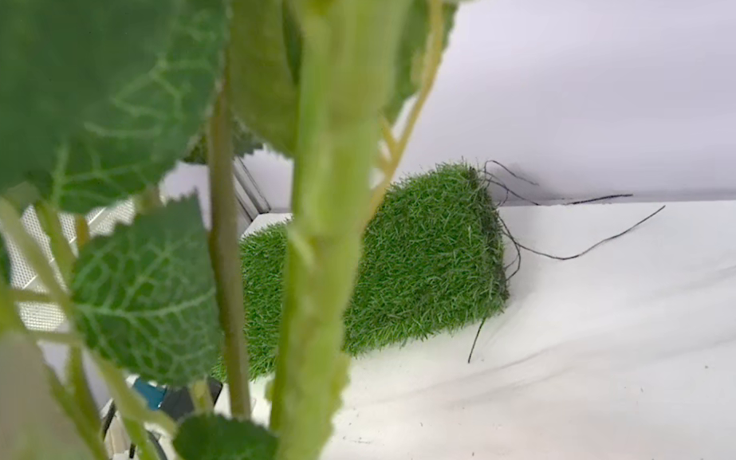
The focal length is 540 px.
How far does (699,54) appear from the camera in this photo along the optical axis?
42.7 cm

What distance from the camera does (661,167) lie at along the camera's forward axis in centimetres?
49.4

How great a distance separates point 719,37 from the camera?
1.360 feet

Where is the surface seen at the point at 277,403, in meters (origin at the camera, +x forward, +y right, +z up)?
(0.075, -0.013, -0.024)

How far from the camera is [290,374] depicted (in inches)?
2.80

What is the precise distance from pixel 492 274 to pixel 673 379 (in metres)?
0.151

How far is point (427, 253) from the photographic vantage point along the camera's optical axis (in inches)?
19.25

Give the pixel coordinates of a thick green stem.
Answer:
(313, 335)

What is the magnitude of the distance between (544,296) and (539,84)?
18.0 centimetres

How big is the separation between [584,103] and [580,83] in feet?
0.057

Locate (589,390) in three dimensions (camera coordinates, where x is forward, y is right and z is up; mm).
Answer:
(371, 154, -106)

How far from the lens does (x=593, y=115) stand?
1.632 feet

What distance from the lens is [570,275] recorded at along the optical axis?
1.501 feet

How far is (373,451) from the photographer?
407 mm

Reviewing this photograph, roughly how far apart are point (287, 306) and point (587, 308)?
0.405 m
